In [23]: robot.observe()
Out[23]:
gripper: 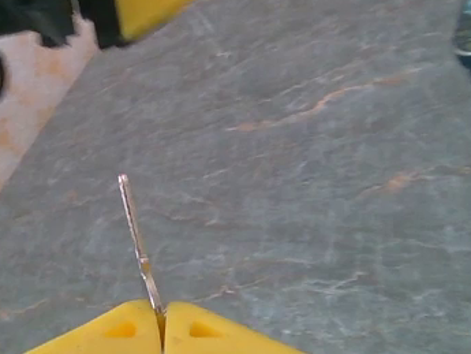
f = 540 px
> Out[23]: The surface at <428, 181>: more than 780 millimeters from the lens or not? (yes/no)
No.
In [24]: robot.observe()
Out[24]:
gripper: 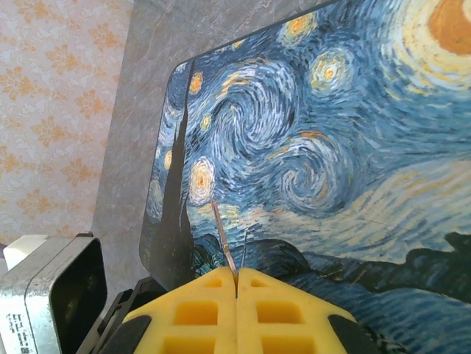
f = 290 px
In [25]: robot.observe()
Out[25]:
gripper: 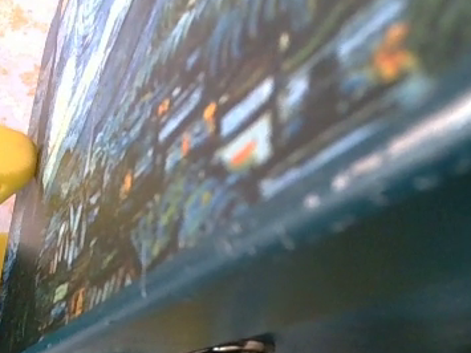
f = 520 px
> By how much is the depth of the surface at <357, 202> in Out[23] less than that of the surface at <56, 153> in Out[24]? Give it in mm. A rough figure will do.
158
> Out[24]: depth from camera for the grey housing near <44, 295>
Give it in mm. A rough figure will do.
113
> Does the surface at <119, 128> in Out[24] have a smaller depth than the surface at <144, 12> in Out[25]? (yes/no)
No.
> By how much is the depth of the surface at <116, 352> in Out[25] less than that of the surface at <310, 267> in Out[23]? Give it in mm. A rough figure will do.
314
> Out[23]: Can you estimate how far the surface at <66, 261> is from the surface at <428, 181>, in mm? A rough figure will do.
362
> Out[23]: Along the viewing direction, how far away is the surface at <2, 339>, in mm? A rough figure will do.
539
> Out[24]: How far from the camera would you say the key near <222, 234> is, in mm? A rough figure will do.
120
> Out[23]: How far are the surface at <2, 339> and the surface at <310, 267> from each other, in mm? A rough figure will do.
342
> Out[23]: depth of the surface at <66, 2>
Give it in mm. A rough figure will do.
212
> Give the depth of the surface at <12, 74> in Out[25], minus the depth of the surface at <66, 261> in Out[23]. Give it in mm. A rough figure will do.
107
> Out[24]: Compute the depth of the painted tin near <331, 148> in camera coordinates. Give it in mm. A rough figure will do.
86
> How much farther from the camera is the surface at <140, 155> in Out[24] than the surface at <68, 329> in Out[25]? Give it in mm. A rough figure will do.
332
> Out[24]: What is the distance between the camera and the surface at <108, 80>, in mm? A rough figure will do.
606
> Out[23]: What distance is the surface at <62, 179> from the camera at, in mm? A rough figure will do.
647
